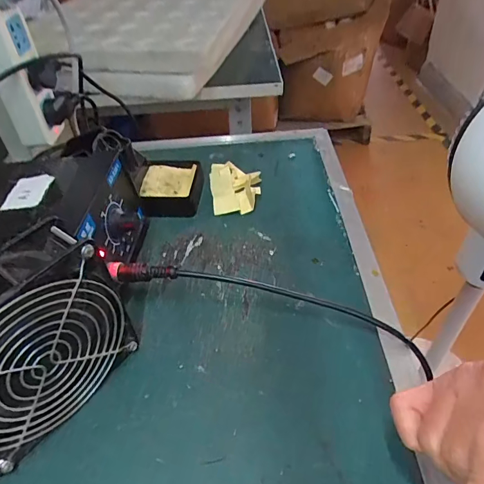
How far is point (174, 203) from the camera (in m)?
0.43
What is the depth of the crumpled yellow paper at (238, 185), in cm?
44.2
